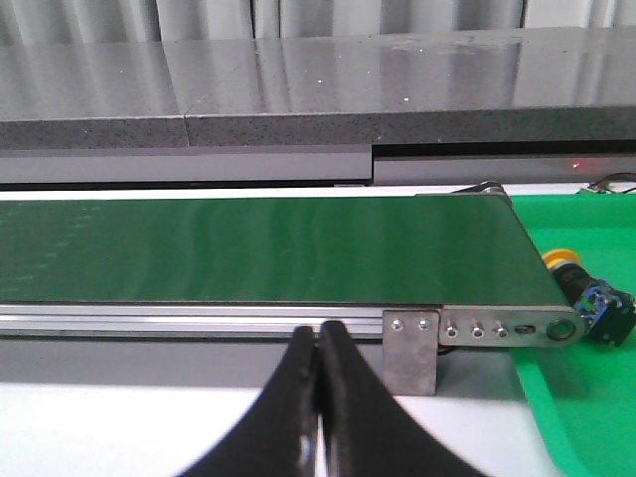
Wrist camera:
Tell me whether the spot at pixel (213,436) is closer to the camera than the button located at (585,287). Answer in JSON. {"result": true}
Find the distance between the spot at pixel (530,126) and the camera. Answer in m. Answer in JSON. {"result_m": 0.551}
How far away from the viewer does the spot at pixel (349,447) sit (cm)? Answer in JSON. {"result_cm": 6.7}
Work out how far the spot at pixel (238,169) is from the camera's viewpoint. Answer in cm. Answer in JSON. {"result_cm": 62.4}
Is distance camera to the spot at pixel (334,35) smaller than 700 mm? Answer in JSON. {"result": false}
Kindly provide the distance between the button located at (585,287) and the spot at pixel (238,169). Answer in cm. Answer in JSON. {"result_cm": 41.5}
